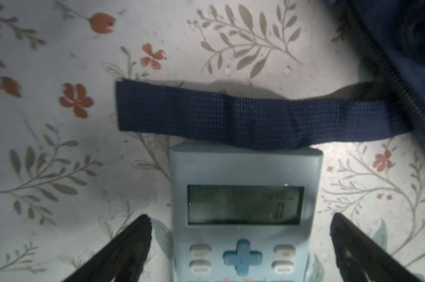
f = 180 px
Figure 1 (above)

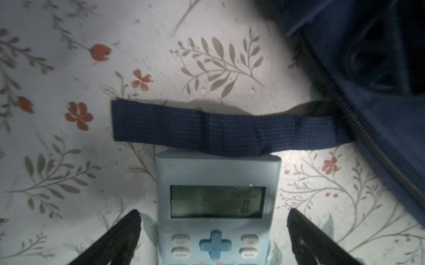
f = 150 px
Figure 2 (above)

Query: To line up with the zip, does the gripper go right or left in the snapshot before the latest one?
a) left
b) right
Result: b)
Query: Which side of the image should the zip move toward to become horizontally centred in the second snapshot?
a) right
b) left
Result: b)
